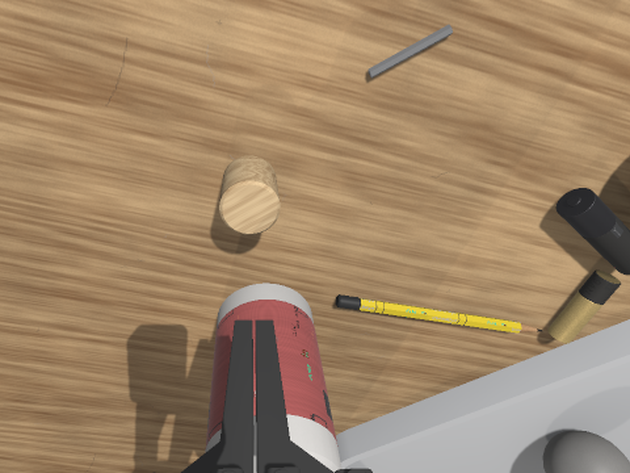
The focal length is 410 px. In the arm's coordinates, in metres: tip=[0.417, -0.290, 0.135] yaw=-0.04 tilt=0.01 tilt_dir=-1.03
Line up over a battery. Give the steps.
Battery: at (604, 231)
Going straight down, the gripper lands at: (251, 219)
Gap right in the picture ≈ 0.185 m
Gap up in the picture ≈ -0.020 m
Picture right, in the arm's axes = (cos(yaw), sin(yaw)) = (cos(-0.04), sin(-0.04)) = (0.999, -0.040)
Picture up, in the arm's axes = (-sin(yaw), cos(yaw)) = (0.040, 0.999)
Move = gap right × picture right + gap up × picture up = 0.185 × (0.999, -0.040) + (-0.020) × (0.040, 0.999) = (0.184, -0.027) m
Goal = tip + move = (0.417, -0.290) + (0.184, -0.027) = (0.601, -0.317) m
Distance to move = √(0.184² + (-0.027)²) = 0.186 m
Already lined up (within 0.02 m)? 0.186 ≥ 0.02, so no
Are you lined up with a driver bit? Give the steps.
Driver bit: at (410, 50)
Going straight down, the gripper lands at: (251, 219)
Gap right in the picture ≈ 0.070 m
Gap up in the picture ≈ 0.067 m
Picture right, in the arm's axes = (cos(yaw), sin(yaw)) = (cos(-0.04), sin(-0.04)) = (0.999, -0.040)
Picture up, in the arm's axes = (-sin(yaw), cos(yaw)) = (0.040, 0.999)
Move = gap right × picture right + gap up × picture up = 0.070 × (0.999, -0.040) + 0.067 × (0.040, 0.999) = (0.073, 0.064) m
Goal = tip + move = (0.417, -0.290) + (0.073, 0.064) = (0.490, -0.226) m
Distance to move = √(0.073² + 0.064²) = 0.097 m
Lined up (within 0.02 m)? 0.097 ≥ 0.02, so no
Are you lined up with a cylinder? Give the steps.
Cylinder: at (250, 196)
Going straight down, the gripper lands at: (251, 219)
Gap right in the picture ≈ 0.000 m
Gap up in the picture ≈ 0.012 m
Picture right, in the arm's axes = (cos(yaw), sin(yaw)) = (cos(-0.04), sin(-0.04)) = (0.999, -0.040)
Picture up, in the arm's axes = (-sin(yaw), cos(yaw)) = (0.040, 0.999)
Move = gap right × picture right + gap up × picture up = 0.000 × (0.999, -0.040) + 0.012 × (0.040, 0.999) = (0.000, 0.012) m
Goal = tip + move = (0.417, -0.290) + (0.000, 0.012) = (0.417, -0.278) m
Distance to move = √(0.000² + 0.012²) = 0.012 m
Lined up (within 0.02 m)? 0.012 < 0.02, so yes
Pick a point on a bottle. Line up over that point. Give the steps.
Bottle: at (293, 365)
Going straight down, the gripper lands at: (251, 219)
Gap right in the picture ≈ 0.019 m
Gap up in the picture ≈ -0.066 m
Picture right, in the arm's axes = (cos(yaw), sin(yaw)) = (cos(-0.04), sin(-0.04)) = (0.999, -0.040)
Picture up, in the arm's axes = (-sin(yaw), cos(yaw)) = (0.040, 0.999)
Move = gap right × picture right + gap up × picture up = 0.019 × (0.999, -0.040) + (-0.066) × (0.040, 0.999) = (0.016, -0.067) m
Goal = tip + move = (0.417, -0.290) + (0.016, -0.067) = (0.433, -0.357) m
Distance to move = √(0.016² + (-0.067)²) = 0.069 m
Already lined up (within 0.02 m)? 0.069 ≥ 0.02, so no
